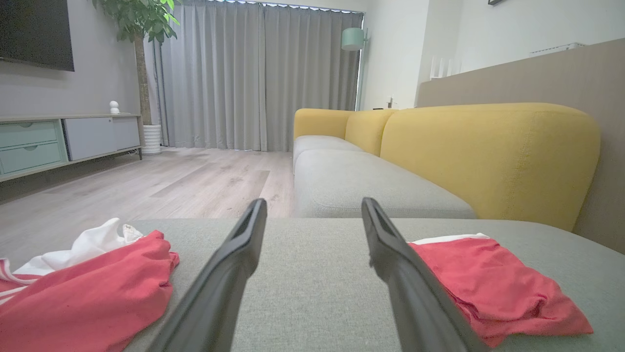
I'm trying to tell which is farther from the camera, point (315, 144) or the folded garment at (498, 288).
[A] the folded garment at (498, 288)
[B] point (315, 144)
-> [B]
